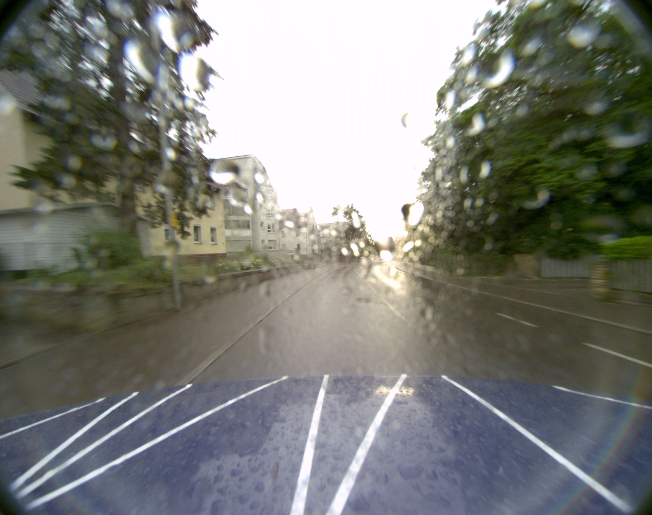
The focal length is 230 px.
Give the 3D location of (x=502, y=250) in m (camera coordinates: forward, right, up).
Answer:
(13.38, 10.23, 0.57)

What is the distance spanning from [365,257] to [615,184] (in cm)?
6048

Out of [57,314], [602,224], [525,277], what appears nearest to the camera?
[57,314]

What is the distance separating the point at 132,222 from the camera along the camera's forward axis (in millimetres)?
7512

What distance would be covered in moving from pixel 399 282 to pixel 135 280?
484 inches

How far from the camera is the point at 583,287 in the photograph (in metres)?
9.20

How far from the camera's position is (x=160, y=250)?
14186mm

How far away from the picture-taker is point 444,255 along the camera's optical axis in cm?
1584

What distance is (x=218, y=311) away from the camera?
695cm

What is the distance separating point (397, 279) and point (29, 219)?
16228 mm

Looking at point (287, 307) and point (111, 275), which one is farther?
point (287, 307)

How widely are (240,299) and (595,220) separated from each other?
1554 centimetres

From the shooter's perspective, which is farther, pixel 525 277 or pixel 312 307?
pixel 525 277

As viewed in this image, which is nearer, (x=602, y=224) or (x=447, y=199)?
(x=602, y=224)

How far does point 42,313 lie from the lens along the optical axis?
4.65 metres

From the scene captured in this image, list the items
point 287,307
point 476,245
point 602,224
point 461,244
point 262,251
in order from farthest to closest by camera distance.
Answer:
point 262,251 > point 461,244 > point 476,245 > point 602,224 > point 287,307

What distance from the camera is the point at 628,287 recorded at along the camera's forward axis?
581 centimetres

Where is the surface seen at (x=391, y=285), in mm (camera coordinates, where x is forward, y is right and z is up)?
(13021, 3656, -1422)

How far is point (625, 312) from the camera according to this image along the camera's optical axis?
18.8 ft

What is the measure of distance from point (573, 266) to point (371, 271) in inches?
583

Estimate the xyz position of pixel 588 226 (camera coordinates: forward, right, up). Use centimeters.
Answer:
(1003, 1147, 148)

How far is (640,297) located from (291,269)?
62.2ft

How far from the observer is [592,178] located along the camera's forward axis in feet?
28.5
